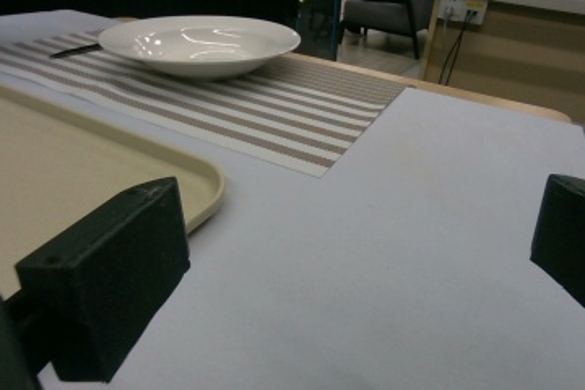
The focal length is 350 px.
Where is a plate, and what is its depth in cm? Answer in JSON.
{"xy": [192, 46], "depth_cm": 44.7}
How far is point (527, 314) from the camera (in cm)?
16.3
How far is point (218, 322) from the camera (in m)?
0.151
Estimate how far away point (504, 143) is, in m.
0.306
